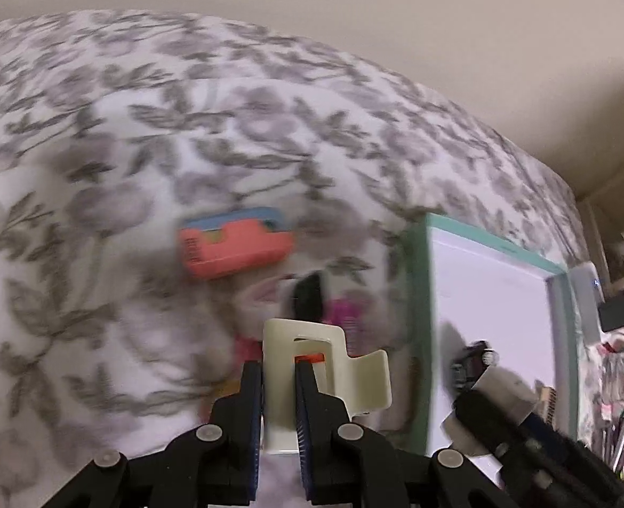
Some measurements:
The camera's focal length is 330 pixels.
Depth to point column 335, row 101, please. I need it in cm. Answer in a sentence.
Its depth is about 32.2 cm.
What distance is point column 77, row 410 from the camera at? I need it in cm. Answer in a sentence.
The camera is 14.3 cm from point column 77, row 410.
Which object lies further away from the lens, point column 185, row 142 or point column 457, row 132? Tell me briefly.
Farther: point column 457, row 132
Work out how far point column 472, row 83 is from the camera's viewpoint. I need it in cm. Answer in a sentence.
It's about 39.7 cm away.
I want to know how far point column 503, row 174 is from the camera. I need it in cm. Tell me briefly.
Maybe 38.4 cm.
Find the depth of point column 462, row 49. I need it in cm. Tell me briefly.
Estimated at 35.7 cm.
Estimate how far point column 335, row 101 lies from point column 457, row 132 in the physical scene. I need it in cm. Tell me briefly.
Around 17.7 cm, point to point.
